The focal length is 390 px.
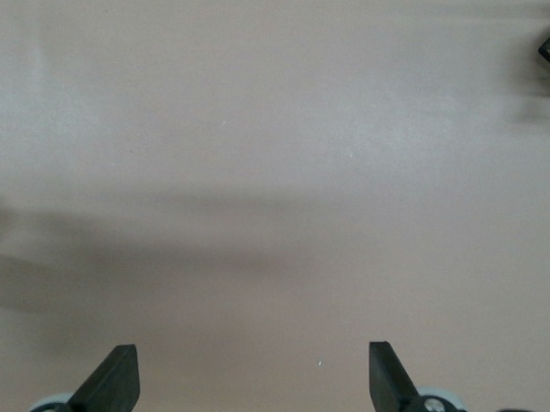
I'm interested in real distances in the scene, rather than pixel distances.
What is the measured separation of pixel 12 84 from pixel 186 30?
291 mm

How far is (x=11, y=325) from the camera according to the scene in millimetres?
669

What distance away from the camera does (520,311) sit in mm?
568

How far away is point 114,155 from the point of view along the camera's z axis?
61.1cm

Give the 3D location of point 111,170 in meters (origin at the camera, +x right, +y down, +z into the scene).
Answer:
(-0.255, -0.055, 0.615)

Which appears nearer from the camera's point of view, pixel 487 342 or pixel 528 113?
pixel 528 113

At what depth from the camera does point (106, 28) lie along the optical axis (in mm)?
588

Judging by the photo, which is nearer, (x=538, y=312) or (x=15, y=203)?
(x=538, y=312)

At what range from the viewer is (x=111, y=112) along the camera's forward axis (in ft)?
1.978

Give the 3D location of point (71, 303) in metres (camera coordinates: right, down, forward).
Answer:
(-0.337, 0.162, 0.651)

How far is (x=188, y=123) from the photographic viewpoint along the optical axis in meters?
0.591

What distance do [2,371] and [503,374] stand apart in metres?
0.825

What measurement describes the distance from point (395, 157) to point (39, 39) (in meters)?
0.568

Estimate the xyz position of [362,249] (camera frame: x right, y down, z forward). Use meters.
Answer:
(0.131, 0.064, 0.584)

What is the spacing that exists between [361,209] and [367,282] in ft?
0.366

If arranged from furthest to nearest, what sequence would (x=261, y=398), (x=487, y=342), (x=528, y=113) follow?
1. (x=261, y=398)
2. (x=487, y=342)
3. (x=528, y=113)

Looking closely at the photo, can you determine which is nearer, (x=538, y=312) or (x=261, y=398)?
(x=538, y=312)

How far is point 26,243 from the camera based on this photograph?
25.47 inches

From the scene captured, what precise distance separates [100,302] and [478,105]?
652 mm

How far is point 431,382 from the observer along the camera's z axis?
597mm

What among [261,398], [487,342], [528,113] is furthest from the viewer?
[261,398]

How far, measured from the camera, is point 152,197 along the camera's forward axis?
0.612 metres

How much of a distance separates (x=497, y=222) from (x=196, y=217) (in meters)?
0.445
